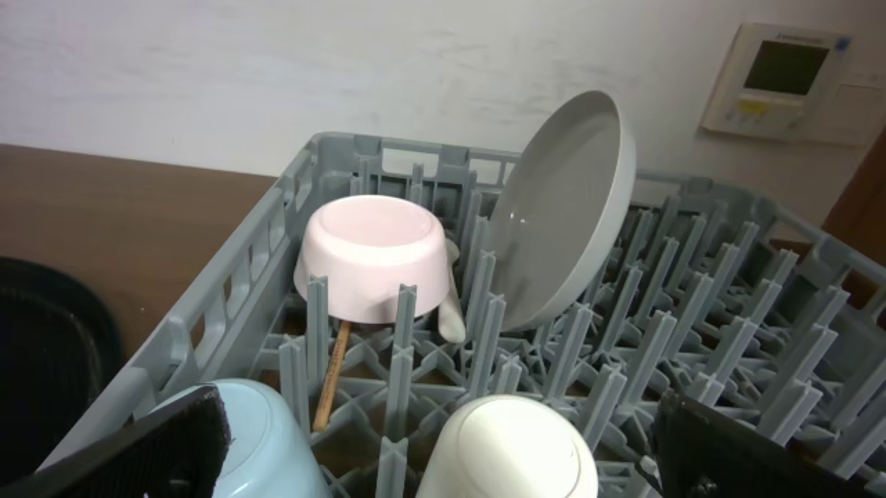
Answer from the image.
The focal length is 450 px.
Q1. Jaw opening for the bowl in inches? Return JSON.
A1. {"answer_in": 4}

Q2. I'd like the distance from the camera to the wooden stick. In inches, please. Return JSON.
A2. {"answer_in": 11}

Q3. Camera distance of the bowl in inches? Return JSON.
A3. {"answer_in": 12}

